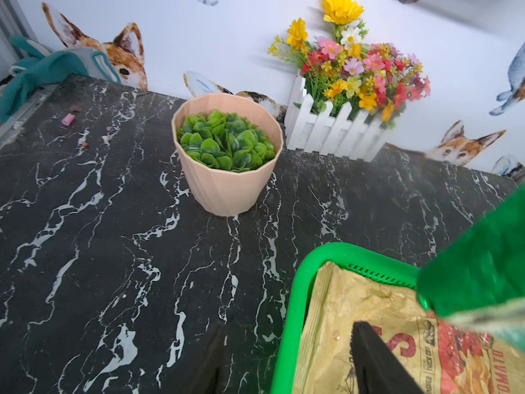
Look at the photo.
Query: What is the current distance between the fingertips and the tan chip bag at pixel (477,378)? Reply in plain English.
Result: That's about 29 centimeters.
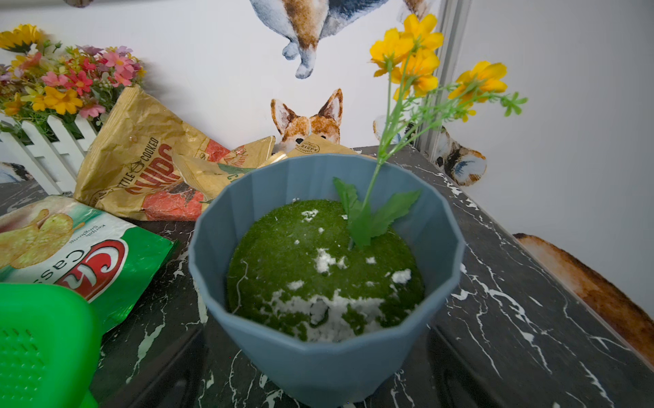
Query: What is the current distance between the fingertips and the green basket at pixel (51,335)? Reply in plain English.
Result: That's about 13 centimeters.
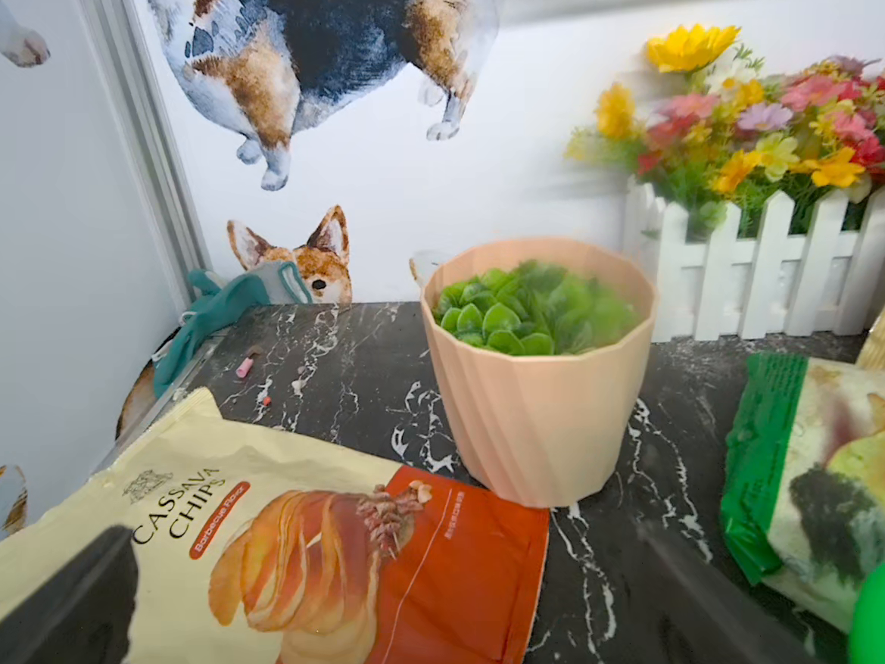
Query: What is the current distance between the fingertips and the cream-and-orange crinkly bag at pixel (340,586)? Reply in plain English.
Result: That's about 22 centimeters.
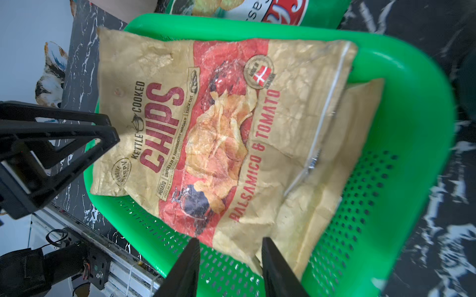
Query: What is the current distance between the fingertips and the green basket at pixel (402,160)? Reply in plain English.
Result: That's about 13 centimeters.
